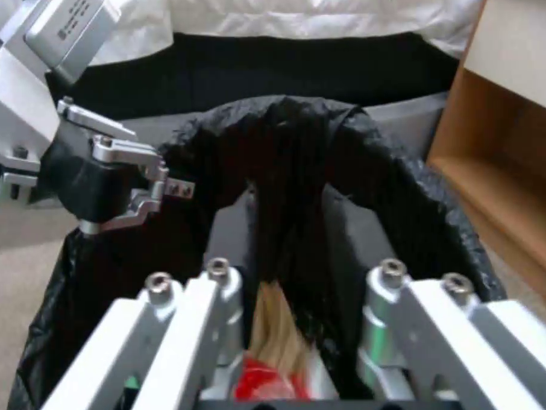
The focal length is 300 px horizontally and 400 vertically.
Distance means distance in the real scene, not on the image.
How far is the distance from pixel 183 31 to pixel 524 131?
0.99 metres

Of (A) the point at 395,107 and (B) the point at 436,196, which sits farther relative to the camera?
(A) the point at 395,107

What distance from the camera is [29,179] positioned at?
5.59 inches

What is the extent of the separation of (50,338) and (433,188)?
24.7cm

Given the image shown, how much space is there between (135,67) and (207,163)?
43.6 centimetres

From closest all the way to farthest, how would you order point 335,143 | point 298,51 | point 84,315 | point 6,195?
point 6,195 → point 84,315 → point 335,143 → point 298,51

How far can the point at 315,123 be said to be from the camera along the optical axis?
23.5 cm

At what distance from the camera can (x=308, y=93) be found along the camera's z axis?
71.4 centimetres

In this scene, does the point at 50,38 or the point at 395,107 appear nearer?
the point at 50,38

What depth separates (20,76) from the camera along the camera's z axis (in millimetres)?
140

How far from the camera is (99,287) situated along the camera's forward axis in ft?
0.64

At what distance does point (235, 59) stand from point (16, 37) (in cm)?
51.9

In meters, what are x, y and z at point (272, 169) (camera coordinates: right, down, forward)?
(-0.001, -0.023, 0.257)

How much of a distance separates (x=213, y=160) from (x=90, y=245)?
10.0 cm

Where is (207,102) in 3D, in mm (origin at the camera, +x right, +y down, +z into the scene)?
(-149, -173, 661)

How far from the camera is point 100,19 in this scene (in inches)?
6.23

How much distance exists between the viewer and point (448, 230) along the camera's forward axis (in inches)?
7.44

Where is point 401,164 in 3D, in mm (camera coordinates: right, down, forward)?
(92, -22, 213)

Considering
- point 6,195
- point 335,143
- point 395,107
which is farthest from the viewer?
point 395,107

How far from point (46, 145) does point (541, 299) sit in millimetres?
899

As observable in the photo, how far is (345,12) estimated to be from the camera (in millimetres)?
628

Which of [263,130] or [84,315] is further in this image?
[263,130]

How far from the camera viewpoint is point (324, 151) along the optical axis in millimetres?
241
